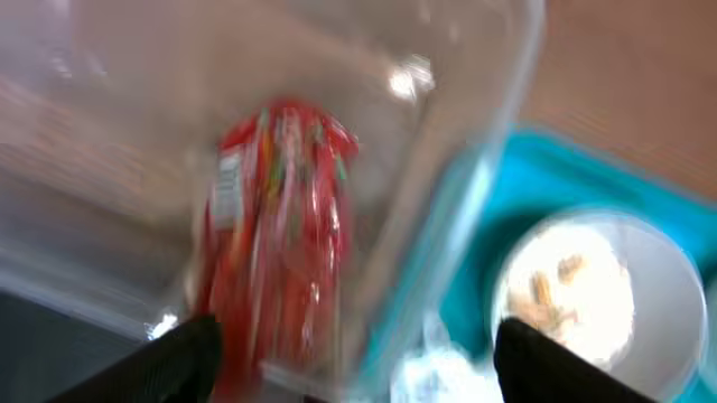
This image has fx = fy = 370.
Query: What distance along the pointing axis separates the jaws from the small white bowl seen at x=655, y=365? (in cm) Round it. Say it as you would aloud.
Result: eight centimetres
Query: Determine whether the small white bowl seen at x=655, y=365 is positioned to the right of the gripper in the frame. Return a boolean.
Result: true
